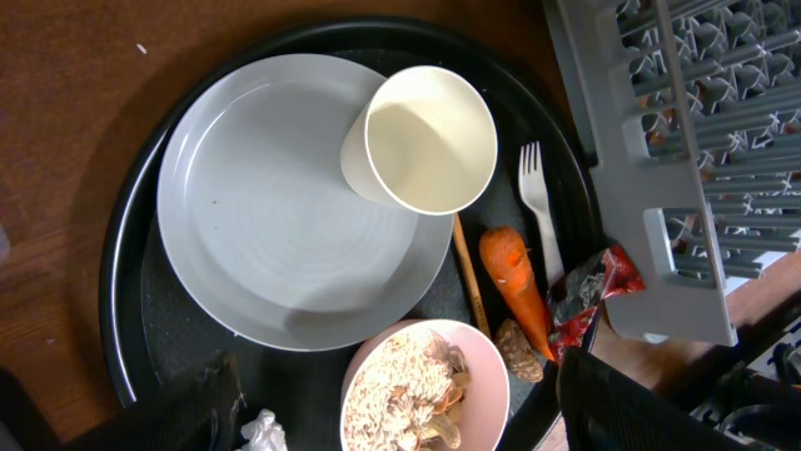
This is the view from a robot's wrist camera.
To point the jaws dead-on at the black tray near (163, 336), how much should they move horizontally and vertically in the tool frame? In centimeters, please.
14.3 centimeters to the left, then 9.4 centimeters down
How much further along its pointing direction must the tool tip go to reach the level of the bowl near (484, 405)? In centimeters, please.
roughly 13.5 centimeters
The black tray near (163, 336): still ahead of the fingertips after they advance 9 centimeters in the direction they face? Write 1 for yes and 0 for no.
1
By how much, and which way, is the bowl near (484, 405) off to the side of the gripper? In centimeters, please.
6.1 centimeters to the right
